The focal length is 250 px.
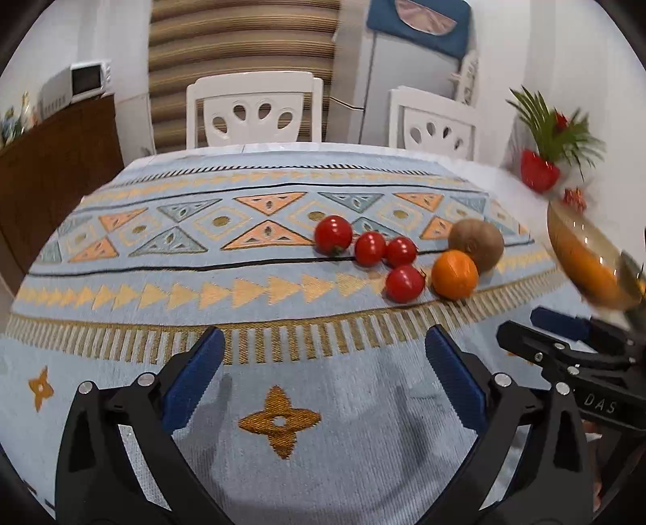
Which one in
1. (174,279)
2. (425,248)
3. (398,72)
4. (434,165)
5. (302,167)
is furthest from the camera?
(398,72)

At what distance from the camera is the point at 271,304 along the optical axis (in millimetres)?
174

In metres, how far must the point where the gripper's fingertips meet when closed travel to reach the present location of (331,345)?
0.033

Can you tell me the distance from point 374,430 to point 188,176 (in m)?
0.367

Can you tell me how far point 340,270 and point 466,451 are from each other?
0.555ft

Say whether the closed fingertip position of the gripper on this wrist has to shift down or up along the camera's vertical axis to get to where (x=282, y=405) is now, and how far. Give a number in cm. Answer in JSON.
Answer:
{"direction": "down", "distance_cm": 4.7}

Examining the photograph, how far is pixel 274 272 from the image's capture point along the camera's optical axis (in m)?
0.197

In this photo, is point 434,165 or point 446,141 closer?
point 434,165

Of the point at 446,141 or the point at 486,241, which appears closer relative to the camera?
the point at 486,241

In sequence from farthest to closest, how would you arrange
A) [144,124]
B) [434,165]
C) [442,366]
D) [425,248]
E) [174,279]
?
[144,124] → [434,165] → [425,248] → [174,279] → [442,366]

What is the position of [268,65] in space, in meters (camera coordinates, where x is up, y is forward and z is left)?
(1.259, 1.237, 0.357)

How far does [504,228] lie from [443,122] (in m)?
0.519

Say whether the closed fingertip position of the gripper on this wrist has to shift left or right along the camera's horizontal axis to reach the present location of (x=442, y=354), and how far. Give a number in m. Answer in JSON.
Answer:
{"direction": "right", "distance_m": 0.051}

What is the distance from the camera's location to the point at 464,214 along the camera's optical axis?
0.301 m

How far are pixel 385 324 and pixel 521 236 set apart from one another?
296mm

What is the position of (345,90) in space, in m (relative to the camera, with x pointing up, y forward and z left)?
(0.844, 1.043, -0.111)

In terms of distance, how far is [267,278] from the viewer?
192 millimetres

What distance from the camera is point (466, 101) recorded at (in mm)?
721

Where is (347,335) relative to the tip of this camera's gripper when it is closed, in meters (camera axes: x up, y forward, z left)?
(-0.017, 0.031, -0.016)

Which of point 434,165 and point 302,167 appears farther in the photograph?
point 434,165

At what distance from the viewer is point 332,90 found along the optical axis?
4.169 feet

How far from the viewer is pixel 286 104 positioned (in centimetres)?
56.6

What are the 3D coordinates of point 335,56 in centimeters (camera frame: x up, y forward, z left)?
(121.7, 113.7, -7.5)

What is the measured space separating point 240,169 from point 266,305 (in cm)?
24.0

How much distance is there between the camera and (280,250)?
0.713 feet

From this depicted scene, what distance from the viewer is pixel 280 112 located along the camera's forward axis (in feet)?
1.882

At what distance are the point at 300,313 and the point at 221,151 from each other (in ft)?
1.357
